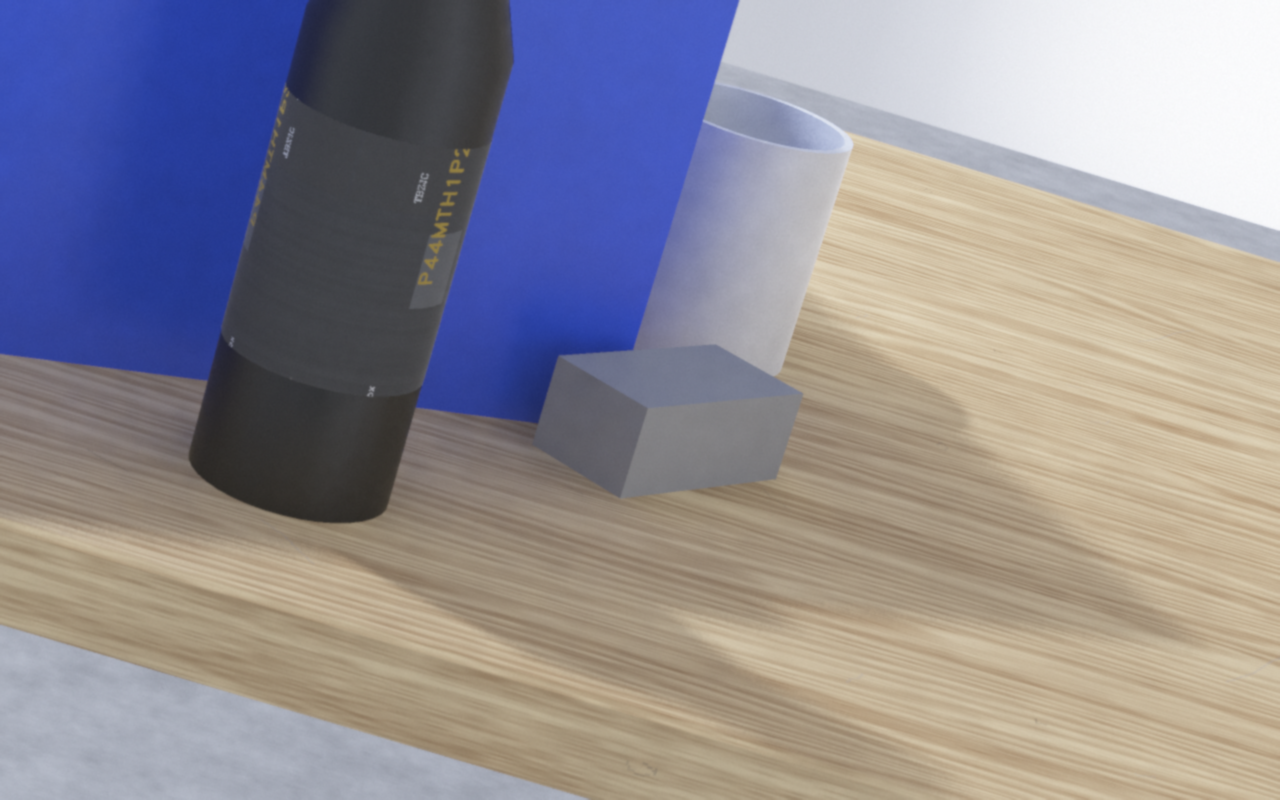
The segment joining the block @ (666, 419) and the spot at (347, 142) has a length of 17.2 cm.
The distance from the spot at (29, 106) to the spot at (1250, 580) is 44.7 cm.
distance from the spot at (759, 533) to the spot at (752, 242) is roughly 15.4 cm
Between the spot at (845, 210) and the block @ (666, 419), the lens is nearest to the block @ (666, 419).
